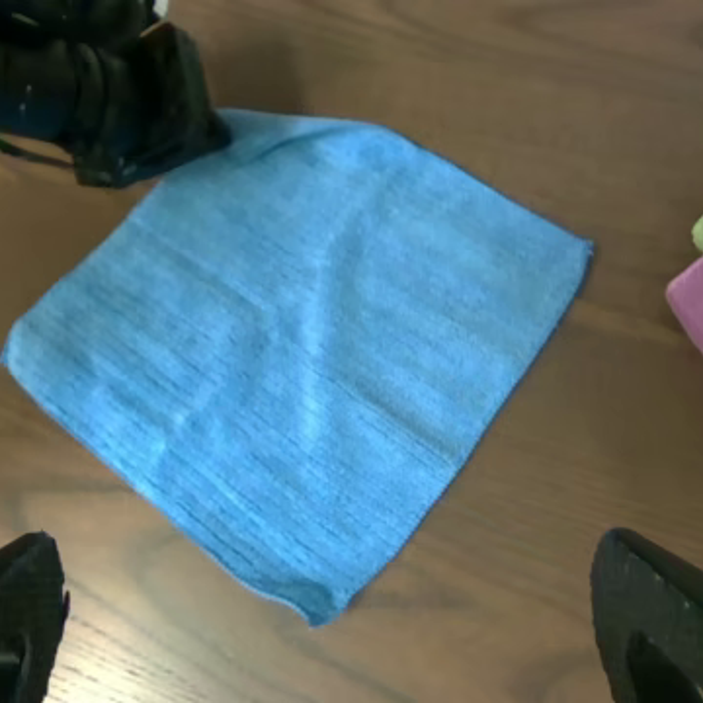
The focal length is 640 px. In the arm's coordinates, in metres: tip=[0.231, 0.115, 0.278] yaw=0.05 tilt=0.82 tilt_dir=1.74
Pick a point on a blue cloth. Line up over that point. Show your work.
Blue cloth: at (278, 352)
Going straight down, the gripper lands at: (383, 600)
Offset right in the picture ~ -0.063 m
Offset up in the picture ~ 0.150 m
Picture right, in the arm's axes = (cos(yaw), sin(yaw)) = (cos(0.05), sin(0.05)) = (0.999, 0.050)
Picture up, in the arm's axes = (-sin(yaw), cos(yaw)) = (-0.050, 0.999)
Move = offset right * picture right + offset up * picture up = -0.063 * (0.999, 0.050) + 0.150 * (-0.050, 0.999) = (-0.070, 0.147) m
Target = tip + move = (0.231, 0.115) + (-0.070, 0.147) = (0.161, 0.262) m
Distance to move = sqrt((-0.070)**2 + 0.147**2) = 0.163 m
Lined up already (within 0.02 m)? 0.163 >= 0.02, so no
